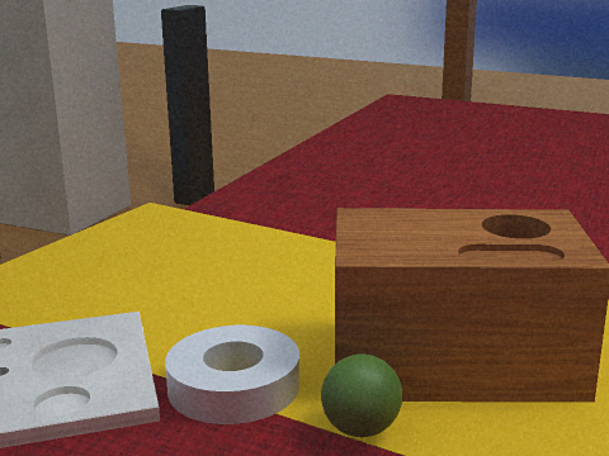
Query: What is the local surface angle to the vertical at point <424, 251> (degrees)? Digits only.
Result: 90
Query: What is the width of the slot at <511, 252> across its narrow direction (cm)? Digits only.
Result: 2.4
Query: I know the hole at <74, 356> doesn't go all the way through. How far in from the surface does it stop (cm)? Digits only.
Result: 0.5
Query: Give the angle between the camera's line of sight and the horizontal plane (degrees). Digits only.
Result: 21
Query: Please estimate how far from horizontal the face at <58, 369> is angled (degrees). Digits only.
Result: 0
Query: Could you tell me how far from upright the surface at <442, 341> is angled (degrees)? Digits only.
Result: 0
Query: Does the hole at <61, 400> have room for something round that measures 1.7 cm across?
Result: Yes.
